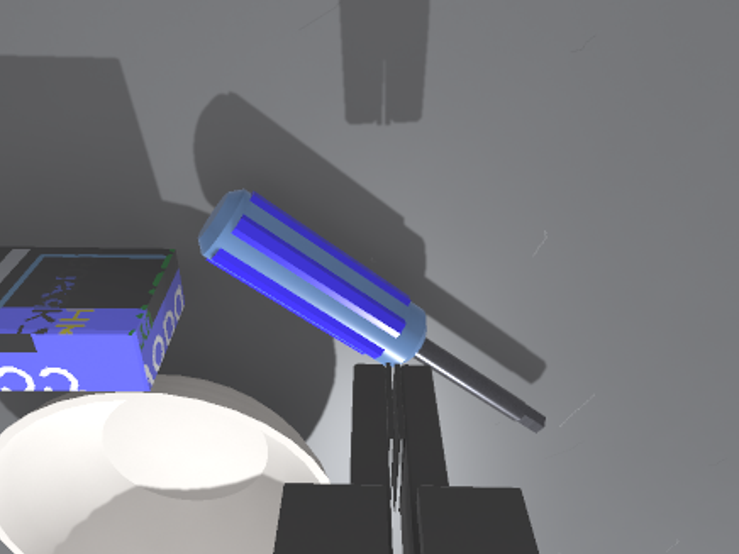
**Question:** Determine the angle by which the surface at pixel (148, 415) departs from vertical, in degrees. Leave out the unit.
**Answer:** 90

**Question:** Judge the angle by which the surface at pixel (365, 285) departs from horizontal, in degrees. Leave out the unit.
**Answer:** 68

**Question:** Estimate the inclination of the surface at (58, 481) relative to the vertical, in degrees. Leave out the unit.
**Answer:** 40

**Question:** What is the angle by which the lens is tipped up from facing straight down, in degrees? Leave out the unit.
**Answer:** 33

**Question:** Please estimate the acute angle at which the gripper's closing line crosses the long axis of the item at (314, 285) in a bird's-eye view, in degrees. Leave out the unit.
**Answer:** 38

